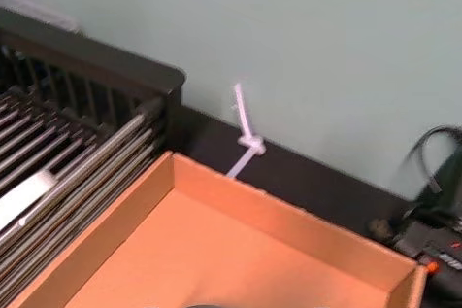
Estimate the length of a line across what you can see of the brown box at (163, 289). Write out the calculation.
Physical size ≈ 24.7 cm
Edges: (9, 304), (416, 266)
Apparent size = √((416 - 9)² + (304 - 266)²) = 409 px
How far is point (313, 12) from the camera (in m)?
0.288
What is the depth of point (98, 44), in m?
0.311
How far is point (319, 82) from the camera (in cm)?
32.1
